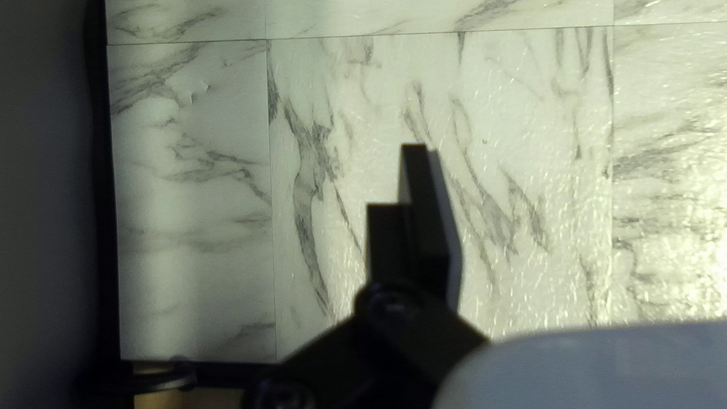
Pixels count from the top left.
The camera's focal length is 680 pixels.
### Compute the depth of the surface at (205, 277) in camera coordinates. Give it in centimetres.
about 66.3 centimetres

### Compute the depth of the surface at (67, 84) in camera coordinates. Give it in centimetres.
about 62.1 centimetres

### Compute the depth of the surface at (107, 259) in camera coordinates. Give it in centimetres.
about 67.1 centimetres

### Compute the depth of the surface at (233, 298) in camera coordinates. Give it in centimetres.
about 66.3 centimetres

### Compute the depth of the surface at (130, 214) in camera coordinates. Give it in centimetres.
about 66.3 centimetres

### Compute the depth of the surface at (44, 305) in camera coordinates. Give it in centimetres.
about 60.2 centimetres

